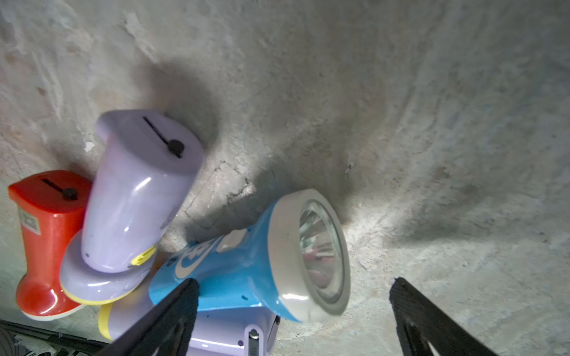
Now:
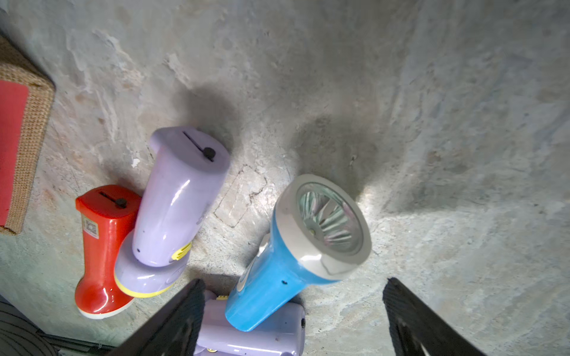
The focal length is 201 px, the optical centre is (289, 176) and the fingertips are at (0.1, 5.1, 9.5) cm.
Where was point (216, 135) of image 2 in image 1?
[188, 123]
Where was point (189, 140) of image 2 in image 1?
[150, 128]
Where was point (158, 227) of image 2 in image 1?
[111, 231]
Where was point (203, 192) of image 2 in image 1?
[167, 194]
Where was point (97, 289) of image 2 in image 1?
[43, 289]
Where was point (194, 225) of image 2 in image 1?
[157, 229]
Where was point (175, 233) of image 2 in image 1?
[132, 238]
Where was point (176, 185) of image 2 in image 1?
[131, 186]
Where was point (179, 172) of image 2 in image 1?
[133, 170]
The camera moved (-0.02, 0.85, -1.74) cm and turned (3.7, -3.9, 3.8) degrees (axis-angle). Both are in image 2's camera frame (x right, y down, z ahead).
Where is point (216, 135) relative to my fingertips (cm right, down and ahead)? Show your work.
In image 1: (188, 123)
Lens distortion: small
With the camera's turn undone = (188, 123) rotated by (-3.7, 3.9, -3.8) degrees = (203, 144)
Disparity in x = 203 - 216 = -13 px
Pixels from centre = 203 - 289 = -86 px
Depth = (focal length * move right - pixels from centre * move ahead) / disparity = (201 * (-0.02) - (-86) * (-1.74)) / (-13) = (-4.02 - 149.64) / (-13) = -153.66 / (-13) = 11.8 cm
Right of the camera = (x - centre x) * depth / focal length = (216 - 289) * 11.8 / 201 = -4.3 cm
Down from the camera = (y - centre y) * depth / focal length = (135 - 176) * 11.8 / 201 = -2.4 cm
From the fingertips = (right, down, depth) - fingertips = (-4.3, -2.4, 11.8) - (0.1, 5.1, 9.5) = (-4.4, -7.5, 2.3) cm
Would closing now pinch that exact spot? no
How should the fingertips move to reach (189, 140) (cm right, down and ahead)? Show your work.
In image 1: (150, 128)
Lens distortion: small
With the camera's turn undone = (150, 128) rotated by (-3.7, 3.9, -3.8) degrees = (169, 152)
Disparity in x = 169 - 189 = -20 px
Pixels from centre = 169 - 289 = -120 px
Depth = (focal length * move right - pixels from centre * move ahead) / disparity = (201 * (-0.02) - (-120) * (-1.74)) / (-20) = (-4.02 - 208.8) / (-20) = -212.82 / (-20) = 10.6 cm
Right of the camera = (x - centre x) * depth / focal length = (189 - 289) * 10.6 / 201 = -5.3 cm
Down from the camera = (y - centre y) * depth / focal length = (140 - 176) * 10.6 / 201 = -1.9 cm
From the fingertips = (right, down, depth) - fingertips = (-5.3, -1.9, 10.6) - (0.1, 5.1, 9.5) = (-5.4, -7.0, 1.1) cm
Would closing now pinch that exact spot? no
